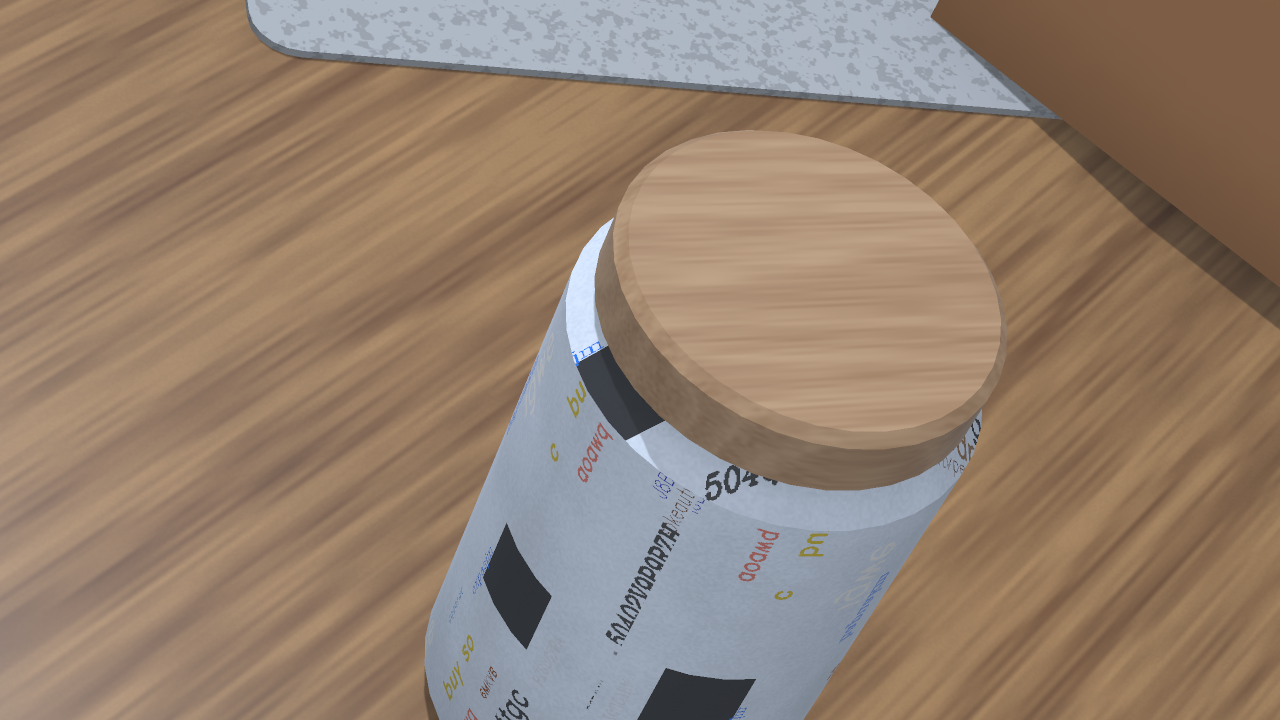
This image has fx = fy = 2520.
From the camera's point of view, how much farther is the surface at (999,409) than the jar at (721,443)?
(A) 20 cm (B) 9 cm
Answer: (A) 20 cm
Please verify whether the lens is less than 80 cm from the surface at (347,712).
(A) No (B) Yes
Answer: (B) Yes
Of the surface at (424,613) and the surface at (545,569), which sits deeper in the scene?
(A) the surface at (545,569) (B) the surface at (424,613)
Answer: (B) the surface at (424,613)
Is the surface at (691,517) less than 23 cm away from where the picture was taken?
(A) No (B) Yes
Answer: (A) No
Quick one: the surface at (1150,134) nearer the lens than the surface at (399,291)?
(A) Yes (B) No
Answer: (B) No
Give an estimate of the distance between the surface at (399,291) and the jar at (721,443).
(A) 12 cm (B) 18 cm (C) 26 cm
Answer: (B) 18 cm
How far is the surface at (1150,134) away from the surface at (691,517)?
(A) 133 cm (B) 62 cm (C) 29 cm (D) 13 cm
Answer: (C) 29 cm
